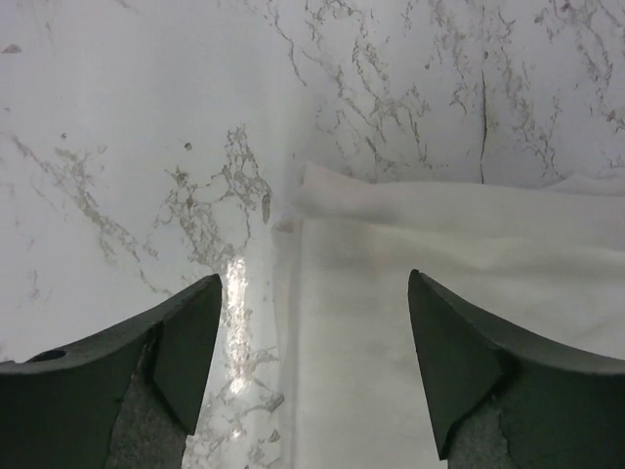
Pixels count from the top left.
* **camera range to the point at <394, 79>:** 23.5 centimetres
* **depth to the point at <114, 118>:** 23.8 centimetres
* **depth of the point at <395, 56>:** 23.5 centimetres
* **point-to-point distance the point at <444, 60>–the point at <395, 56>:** 3.0 centimetres
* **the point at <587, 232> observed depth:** 23.7 centimetres
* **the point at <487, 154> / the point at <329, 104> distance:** 10.3 centimetres
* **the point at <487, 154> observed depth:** 23.6 centimetres
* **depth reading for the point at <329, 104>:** 23.6 centimetres
